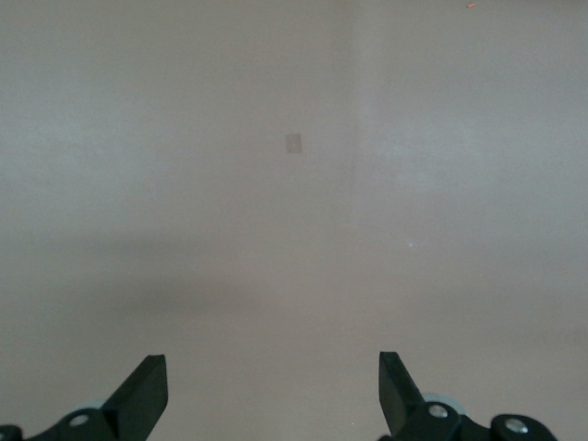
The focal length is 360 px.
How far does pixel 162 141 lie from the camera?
553 millimetres

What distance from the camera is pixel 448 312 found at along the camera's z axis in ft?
1.920

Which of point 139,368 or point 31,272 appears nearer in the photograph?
point 139,368

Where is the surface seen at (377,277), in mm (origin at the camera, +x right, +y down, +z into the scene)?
(134, 91, 578)

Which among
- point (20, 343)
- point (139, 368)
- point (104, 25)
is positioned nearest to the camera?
point (139, 368)

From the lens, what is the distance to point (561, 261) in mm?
581

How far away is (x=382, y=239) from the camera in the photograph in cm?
57.2

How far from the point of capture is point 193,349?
1.915 ft

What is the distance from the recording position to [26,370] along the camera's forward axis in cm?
58.0

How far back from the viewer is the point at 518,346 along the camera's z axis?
1.945 feet

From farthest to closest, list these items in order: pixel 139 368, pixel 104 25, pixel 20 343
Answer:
1. pixel 20 343
2. pixel 104 25
3. pixel 139 368

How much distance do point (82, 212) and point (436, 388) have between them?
0.644m

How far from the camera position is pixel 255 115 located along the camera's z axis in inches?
21.74

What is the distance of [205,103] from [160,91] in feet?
0.227

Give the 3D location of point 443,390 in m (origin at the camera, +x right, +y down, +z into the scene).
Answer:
(0.253, 0.287, 0.597)

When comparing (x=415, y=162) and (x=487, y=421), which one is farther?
(x=487, y=421)

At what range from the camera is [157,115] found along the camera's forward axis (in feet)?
1.802

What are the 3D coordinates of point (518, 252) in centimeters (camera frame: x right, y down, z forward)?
(36.8, 5.1, 57.9)

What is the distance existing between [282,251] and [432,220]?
245 mm

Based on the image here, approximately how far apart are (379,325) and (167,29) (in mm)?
566

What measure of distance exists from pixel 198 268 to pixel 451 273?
16.02 inches

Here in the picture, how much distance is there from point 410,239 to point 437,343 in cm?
18.2
